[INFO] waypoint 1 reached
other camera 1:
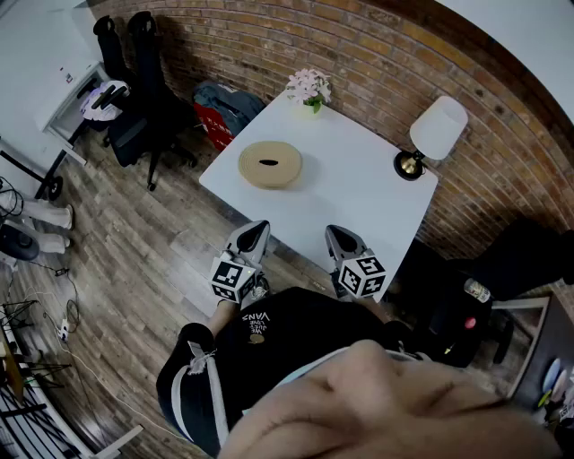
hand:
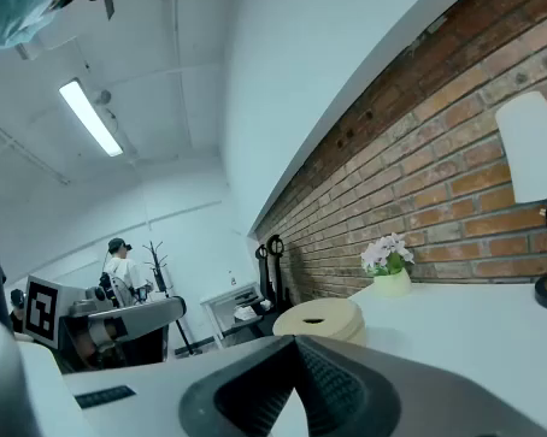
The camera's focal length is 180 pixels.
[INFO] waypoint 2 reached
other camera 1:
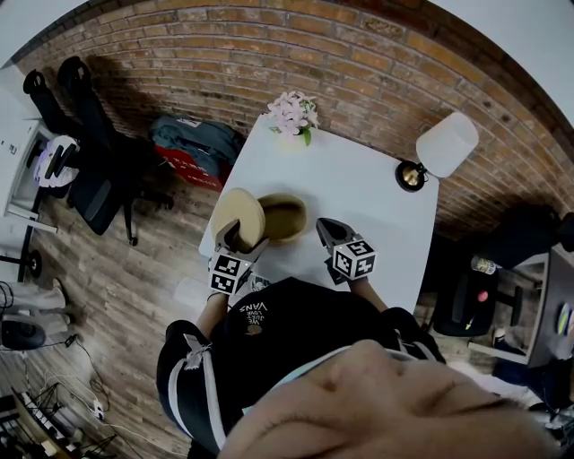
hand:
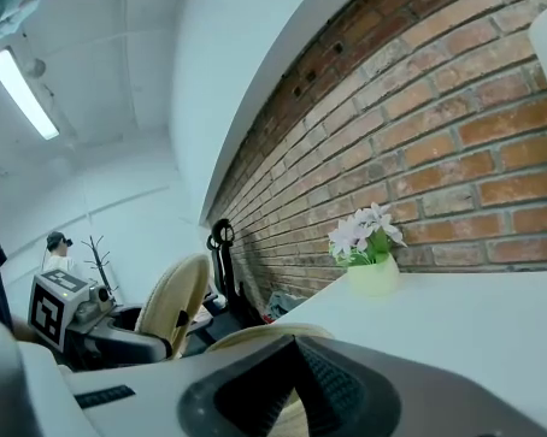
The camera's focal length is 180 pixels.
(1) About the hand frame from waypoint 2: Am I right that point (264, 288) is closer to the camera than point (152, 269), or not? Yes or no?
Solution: yes
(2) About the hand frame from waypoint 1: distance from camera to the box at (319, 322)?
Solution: About 0.35 metres from the camera.
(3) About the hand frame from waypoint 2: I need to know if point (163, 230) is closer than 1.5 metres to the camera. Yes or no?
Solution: no
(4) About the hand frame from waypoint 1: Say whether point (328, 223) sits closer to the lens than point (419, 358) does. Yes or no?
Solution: no
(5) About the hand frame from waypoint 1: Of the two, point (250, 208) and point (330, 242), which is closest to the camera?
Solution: I'd say point (330, 242).
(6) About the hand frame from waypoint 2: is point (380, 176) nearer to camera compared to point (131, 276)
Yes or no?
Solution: yes
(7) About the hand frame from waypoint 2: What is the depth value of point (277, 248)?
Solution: Roughly 1.00 metres from the viewpoint.
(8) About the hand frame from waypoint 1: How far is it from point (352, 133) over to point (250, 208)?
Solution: Best guess: 1.63 metres.
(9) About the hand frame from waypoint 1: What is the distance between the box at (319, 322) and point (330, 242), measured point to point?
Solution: Around 0.72 metres, point to point.
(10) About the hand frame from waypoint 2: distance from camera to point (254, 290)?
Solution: Around 1.71 metres.
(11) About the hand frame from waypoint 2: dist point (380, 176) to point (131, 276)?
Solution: Best guess: 2.96 metres.
